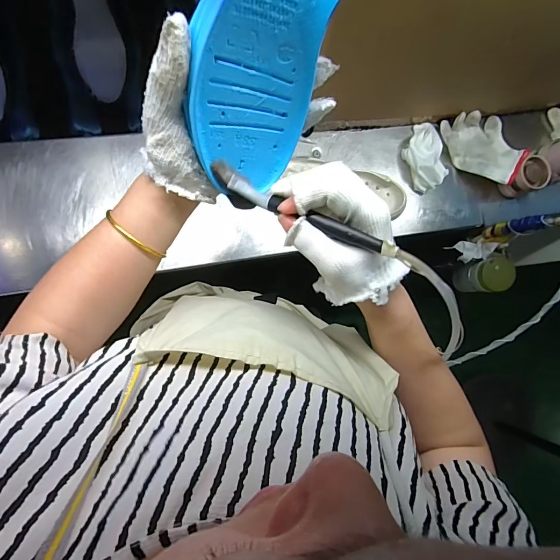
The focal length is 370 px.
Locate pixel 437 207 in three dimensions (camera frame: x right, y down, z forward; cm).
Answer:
(32.1, -14.5, 74.6)

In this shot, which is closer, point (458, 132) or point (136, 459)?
point (136, 459)

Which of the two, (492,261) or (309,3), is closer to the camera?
(309,3)

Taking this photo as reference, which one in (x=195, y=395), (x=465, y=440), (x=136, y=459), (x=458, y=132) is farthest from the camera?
(x=458, y=132)

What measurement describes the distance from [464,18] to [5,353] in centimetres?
82.2

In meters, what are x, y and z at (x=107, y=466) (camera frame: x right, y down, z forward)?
(-0.091, 0.099, 0.194)

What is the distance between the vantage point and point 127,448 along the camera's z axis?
202 mm

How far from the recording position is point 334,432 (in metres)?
0.215

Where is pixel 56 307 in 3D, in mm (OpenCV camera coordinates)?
(-180, 24, 306)

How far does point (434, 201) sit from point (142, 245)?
613 millimetres

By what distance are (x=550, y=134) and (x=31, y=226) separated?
103.7 cm

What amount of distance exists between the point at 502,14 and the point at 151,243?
2.215 feet

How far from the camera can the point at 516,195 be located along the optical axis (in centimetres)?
76.8

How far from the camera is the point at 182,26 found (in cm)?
23.6

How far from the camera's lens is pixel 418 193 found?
745mm

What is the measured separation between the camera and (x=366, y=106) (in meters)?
0.863

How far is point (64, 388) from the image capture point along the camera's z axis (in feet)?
0.725

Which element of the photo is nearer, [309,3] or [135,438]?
[135,438]

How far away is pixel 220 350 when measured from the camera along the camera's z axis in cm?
25.4

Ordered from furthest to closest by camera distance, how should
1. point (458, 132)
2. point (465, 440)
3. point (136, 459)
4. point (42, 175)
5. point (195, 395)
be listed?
point (458, 132), point (42, 175), point (465, 440), point (195, 395), point (136, 459)

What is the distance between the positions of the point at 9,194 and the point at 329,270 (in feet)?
1.983

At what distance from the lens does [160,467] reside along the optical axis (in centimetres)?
18.5

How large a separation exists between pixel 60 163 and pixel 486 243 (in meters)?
0.847
